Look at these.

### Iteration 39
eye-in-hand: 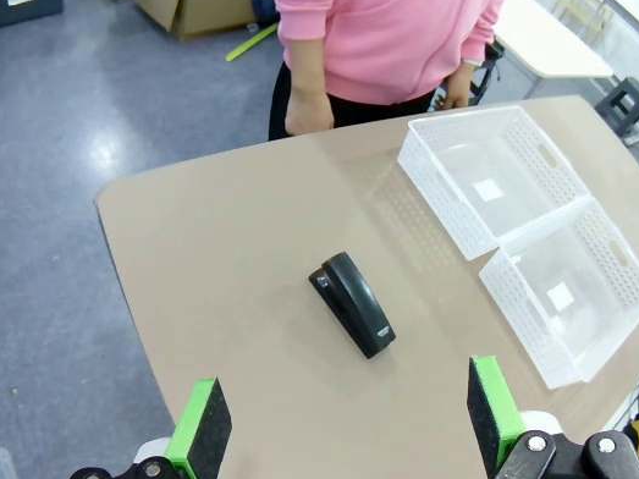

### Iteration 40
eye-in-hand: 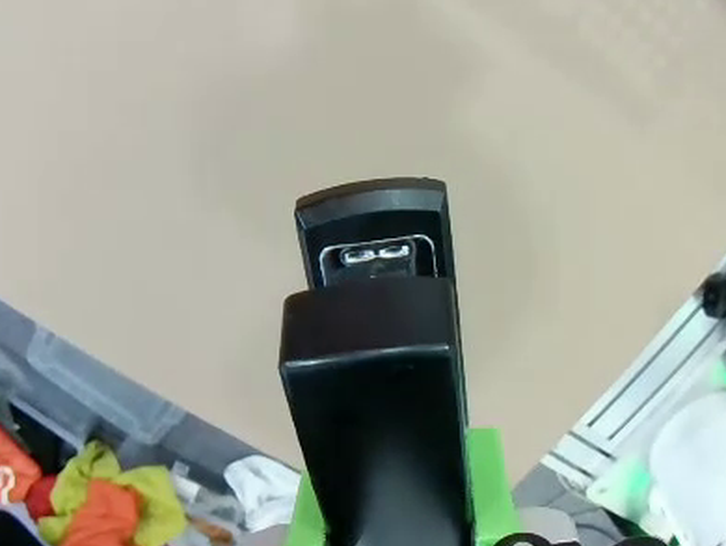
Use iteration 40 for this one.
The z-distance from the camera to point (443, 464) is 10.9cm.
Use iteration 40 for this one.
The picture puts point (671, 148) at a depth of 38.0cm.
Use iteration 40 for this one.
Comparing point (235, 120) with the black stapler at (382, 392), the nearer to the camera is the black stapler at (382, 392).
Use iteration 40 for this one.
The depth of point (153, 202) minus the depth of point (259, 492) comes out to -106.3cm.
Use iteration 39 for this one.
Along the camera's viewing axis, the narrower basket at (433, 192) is 61.8cm out.
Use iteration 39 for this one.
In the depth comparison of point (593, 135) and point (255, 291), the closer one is point (255, 291).
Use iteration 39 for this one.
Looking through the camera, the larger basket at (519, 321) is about 53.9cm away.
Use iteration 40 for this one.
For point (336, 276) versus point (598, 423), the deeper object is point (598, 423).
